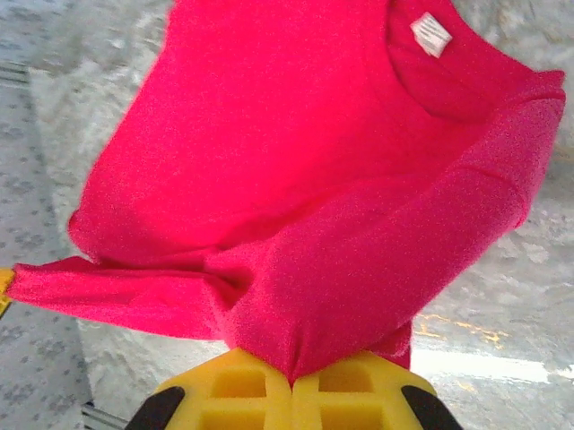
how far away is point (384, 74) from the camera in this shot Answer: It's 269mm away.
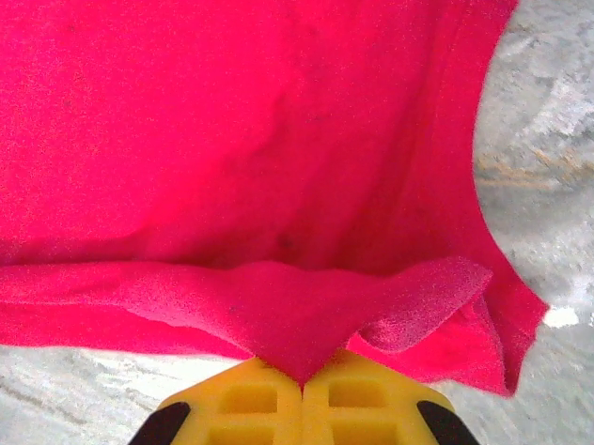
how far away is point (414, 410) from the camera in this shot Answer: It's 60mm away.
